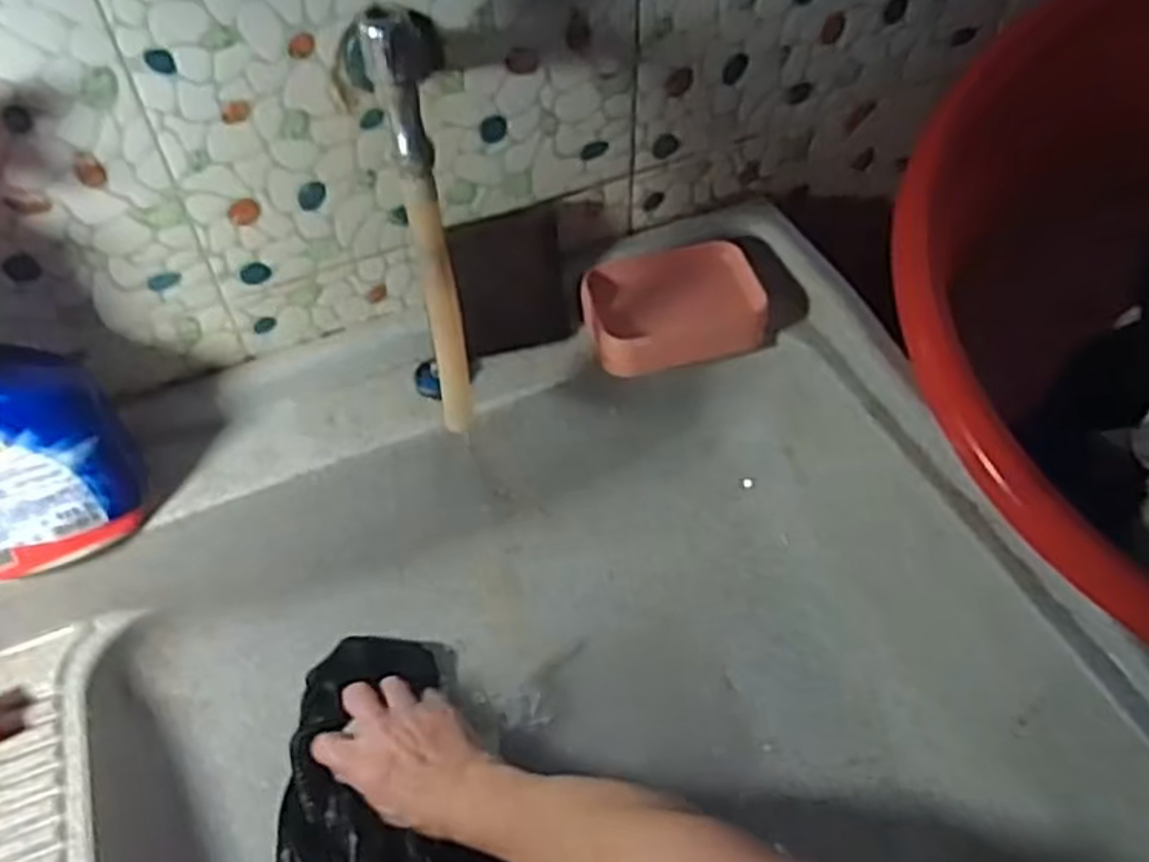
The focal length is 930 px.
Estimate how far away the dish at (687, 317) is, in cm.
67.9
